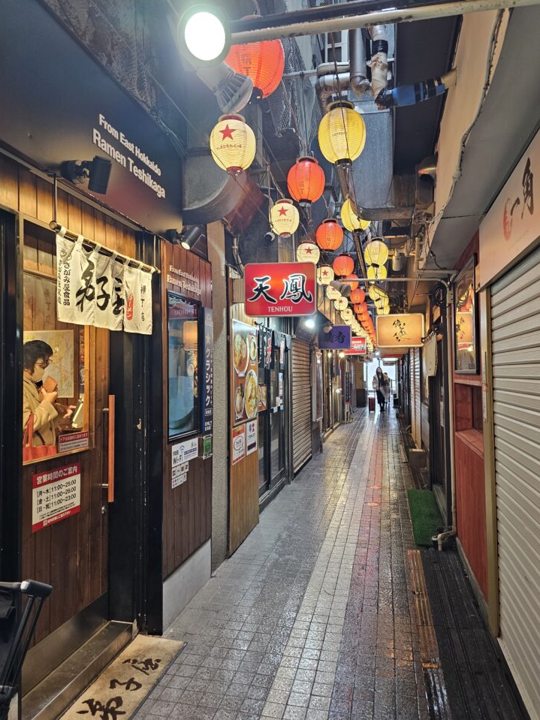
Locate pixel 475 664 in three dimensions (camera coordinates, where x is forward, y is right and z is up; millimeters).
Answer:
(4230, 1947, -2877)

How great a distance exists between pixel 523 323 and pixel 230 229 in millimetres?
5155

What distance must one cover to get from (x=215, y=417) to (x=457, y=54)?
16.9ft

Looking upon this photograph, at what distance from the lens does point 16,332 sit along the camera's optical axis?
319 centimetres

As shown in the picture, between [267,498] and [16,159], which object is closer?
[16,159]

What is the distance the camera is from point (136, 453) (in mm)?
4872

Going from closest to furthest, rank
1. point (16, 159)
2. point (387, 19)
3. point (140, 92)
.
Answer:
point (387, 19)
point (16, 159)
point (140, 92)

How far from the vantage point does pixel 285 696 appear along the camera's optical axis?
12.7ft

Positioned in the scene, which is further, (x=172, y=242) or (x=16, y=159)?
(x=172, y=242)

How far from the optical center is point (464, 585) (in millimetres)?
5831

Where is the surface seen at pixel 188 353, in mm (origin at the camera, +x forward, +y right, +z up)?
(5673, -1027, 87)

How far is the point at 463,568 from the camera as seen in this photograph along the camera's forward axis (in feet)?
20.8

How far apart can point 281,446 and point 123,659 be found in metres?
7.34

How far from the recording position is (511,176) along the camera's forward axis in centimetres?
365

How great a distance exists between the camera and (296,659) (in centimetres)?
437

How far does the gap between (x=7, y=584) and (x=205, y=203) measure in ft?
14.9

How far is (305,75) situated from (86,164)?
3.80 m

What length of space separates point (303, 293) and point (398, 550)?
14.2ft

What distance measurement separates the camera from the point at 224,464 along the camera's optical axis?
6809mm

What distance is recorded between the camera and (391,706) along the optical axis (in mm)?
3733

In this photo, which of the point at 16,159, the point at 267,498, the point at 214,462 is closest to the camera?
the point at 16,159

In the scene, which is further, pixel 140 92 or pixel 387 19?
pixel 140 92

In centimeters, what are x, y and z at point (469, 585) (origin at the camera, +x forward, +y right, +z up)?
(582, 259, -295)
